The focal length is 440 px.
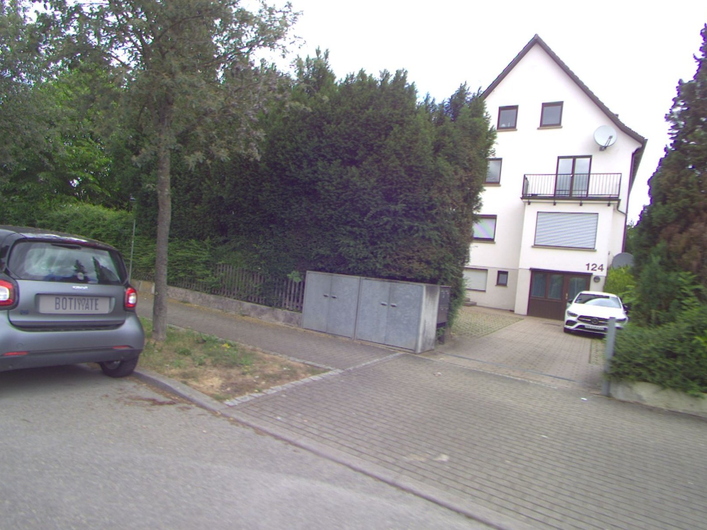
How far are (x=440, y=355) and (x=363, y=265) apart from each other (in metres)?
2.32

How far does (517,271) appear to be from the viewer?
21307 millimetres

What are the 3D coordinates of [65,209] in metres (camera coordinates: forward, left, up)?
(15.60, 10.17, 1.89)

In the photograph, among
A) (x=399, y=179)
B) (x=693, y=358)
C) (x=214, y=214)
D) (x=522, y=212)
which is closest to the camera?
(x=693, y=358)

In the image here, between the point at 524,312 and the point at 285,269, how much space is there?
1382 centimetres

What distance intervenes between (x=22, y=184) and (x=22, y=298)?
1573cm

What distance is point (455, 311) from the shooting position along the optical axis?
990 centimetres

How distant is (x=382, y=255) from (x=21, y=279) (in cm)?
609

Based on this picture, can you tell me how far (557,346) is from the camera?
11358 millimetres

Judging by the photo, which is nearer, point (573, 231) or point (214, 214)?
point (214, 214)

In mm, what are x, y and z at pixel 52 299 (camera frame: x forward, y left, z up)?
(4293, 2936, -324)

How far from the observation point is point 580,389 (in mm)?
6760

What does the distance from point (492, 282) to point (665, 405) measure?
52.9 ft

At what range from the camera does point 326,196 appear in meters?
9.04

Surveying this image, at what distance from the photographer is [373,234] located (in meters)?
8.99

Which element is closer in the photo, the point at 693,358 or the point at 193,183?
the point at 693,358

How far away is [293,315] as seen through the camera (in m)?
9.59

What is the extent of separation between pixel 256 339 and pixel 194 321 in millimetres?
1971

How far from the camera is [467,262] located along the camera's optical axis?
34.1 ft

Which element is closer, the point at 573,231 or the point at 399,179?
the point at 399,179

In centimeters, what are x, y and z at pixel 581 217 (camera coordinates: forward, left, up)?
(1894, -996, 198)

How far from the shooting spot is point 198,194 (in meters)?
11.0

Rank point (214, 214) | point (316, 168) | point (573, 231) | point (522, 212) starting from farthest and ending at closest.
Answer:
point (522, 212), point (573, 231), point (214, 214), point (316, 168)
